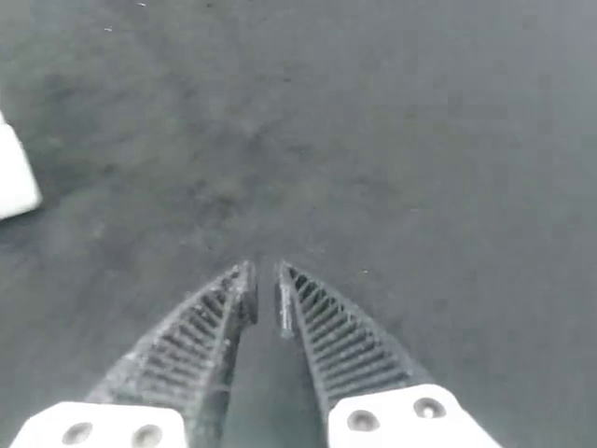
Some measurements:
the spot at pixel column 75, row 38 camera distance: 19.6 cm
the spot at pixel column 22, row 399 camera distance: 13.9 cm
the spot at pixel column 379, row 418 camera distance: 7.5 cm
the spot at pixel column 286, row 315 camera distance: 11.6 cm
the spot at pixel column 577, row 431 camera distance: 18.6 cm
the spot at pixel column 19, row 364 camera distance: 14.3 cm
